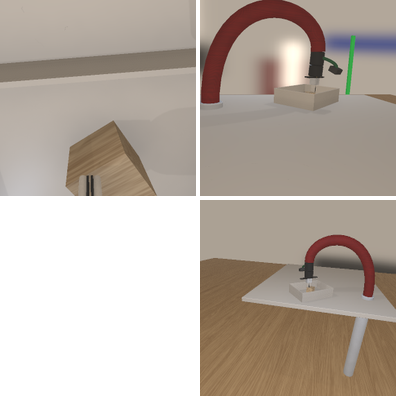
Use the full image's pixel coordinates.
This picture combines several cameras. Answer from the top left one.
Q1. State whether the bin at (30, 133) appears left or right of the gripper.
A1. left

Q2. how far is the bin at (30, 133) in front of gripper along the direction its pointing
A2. approximately 4.6 centimetres

